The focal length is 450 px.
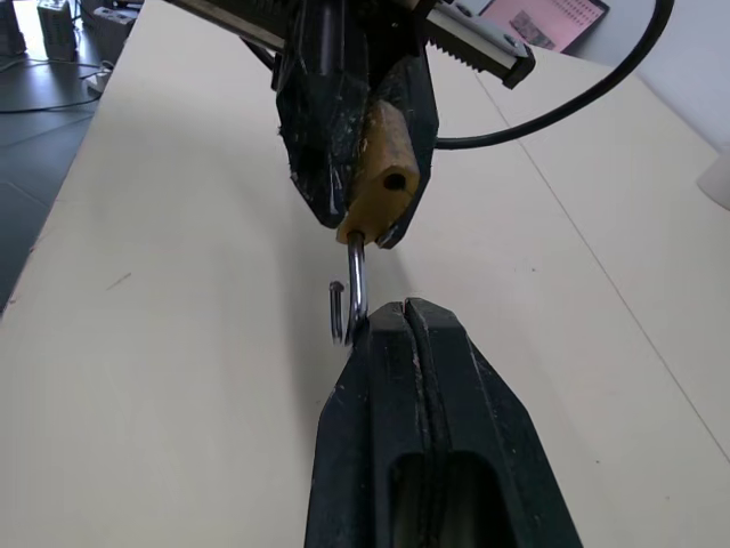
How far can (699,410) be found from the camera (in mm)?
281

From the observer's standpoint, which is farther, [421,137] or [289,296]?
[289,296]

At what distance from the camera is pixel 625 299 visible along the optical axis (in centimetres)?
33.5

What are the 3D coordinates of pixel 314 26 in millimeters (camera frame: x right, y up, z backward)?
(-10, 52, -94)

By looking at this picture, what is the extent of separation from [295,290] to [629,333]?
0.234 m

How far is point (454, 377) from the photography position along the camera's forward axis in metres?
0.066

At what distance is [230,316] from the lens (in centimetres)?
21.9

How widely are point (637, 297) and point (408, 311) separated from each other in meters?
0.326

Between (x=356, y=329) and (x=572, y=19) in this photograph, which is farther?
(x=572, y=19)

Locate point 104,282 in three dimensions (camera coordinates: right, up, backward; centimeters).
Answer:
(-12.2, -0.4, -21.3)

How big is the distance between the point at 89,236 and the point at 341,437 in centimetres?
21.5

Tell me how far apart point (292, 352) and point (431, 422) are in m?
0.162

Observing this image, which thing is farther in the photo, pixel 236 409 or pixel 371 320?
pixel 236 409

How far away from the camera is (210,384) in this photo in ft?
0.638

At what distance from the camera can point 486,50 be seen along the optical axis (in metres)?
0.135

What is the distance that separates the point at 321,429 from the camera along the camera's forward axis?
6.5cm

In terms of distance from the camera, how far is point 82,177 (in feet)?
0.816

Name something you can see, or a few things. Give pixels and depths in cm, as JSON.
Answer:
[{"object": "silver shackle", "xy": [355, 280], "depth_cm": 9.6}]
